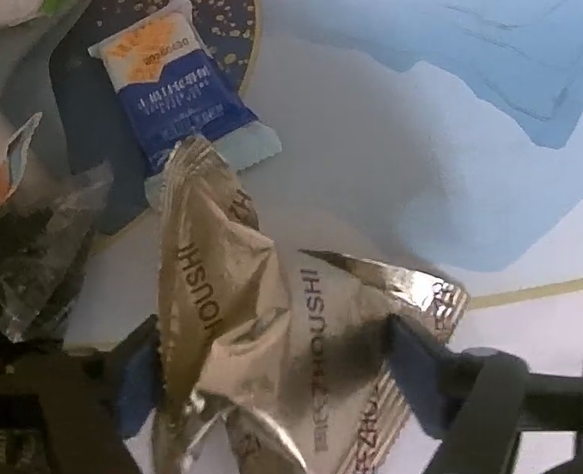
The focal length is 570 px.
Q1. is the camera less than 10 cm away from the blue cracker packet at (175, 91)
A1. no

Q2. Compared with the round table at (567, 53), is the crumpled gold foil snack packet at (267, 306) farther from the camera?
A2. no

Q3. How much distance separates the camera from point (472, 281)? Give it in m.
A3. about 0.178 m

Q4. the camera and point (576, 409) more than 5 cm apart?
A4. yes

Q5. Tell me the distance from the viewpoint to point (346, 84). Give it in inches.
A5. about 8.6 in

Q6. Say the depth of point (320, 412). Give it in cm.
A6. about 12.5 cm

